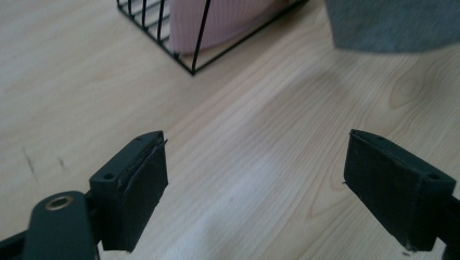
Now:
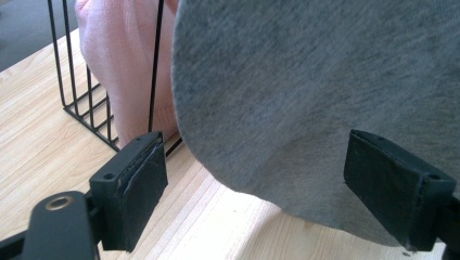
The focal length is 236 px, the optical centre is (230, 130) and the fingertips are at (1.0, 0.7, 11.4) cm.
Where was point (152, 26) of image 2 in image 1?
out of view
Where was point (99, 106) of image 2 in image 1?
[152, 8]
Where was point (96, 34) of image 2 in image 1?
out of view
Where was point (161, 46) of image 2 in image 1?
out of view
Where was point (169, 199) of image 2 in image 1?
[206, 106]
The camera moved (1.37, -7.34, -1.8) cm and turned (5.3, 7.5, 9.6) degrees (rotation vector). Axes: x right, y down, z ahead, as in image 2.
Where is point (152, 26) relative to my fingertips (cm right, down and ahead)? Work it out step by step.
Match in image 1: out of view, so can't triangulate
Depth ≈ 16.9 cm
Right of the camera = (x − centre x) × depth / focal length = (152 − 230) × 16.9 / 236 = -5.6 cm
Down from the camera = (y − centre y) × depth / focal length = (26 − 130) × 16.9 / 236 = -7.4 cm
From the fingertips = (right, down, depth) − fingertips = (-5.6, -7.4, 16.9) − (1.0, 0.7, 11.4) = (-6.6, -8.1, 5.5) cm
If I closed now, would that point be between the fingertips? no
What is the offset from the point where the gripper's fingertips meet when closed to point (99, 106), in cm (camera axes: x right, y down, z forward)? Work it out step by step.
Match in image 1: (152, 8)
Lens distortion: small
With the camera's turn undone = (152, 8) rotated by (-5.3, -7.5, -9.6) degrees = (102, 46)
Shift in y = 46 − 106 = -60 px
Pixels from centre = 46 − 130 = -84 px
Depth = (focal length × move down − pixels from centre × move ahead) / shift = (236 × (-7.34) − (-84) × (-1.8)) / (-60) = (-1732.24 − 151.2) / (-60) = -1883.44 / (-60) = 31.4 cm
Right of the camera ≈ -17.6 cm
Down from the camera ≈ -3.1 cm
From the fingertips = (right, down, depth) − fingertips = (-17.6, -3.1, 31.4) − (1.0, 0.7, 11.4) = (-18.6, -3.8, 20.0) cm
If I closed now, would that point be between the fingertips? no
